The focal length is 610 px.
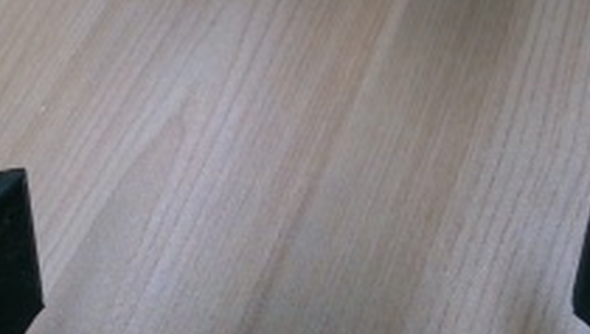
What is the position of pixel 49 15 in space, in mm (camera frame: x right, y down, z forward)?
(-72, -44, 175)

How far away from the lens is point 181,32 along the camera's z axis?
163 mm

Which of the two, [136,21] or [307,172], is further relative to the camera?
[136,21]

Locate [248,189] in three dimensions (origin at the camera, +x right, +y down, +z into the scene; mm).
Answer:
(-11, 5, 139)

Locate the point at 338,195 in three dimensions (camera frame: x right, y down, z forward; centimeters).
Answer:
(0.9, 0.6, 13.5)

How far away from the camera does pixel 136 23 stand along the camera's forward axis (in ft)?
0.549

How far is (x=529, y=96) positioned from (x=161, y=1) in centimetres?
9.9

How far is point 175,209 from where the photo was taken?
0.140 m

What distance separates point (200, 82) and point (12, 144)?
0.053 meters

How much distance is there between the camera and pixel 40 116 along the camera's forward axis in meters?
0.159

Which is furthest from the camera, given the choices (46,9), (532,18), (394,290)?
(46,9)

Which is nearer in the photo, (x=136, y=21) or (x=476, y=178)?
(x=476, y=178)

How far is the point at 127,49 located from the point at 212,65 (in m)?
0.026

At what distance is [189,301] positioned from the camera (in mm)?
130

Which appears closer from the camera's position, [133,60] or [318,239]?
[318,239]

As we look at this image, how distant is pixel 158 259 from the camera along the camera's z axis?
135 millimetres

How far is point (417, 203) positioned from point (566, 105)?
0.040m

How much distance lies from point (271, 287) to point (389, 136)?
0.043m

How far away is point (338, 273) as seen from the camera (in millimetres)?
127

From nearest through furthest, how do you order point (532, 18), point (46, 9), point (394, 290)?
1. point (394, 290)
2. point (532, 18)
3. point (46, 9)

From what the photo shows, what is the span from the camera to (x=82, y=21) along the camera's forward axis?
6.77 inches

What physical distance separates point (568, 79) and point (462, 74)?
2.3 cm

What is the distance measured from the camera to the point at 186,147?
14.7 cm
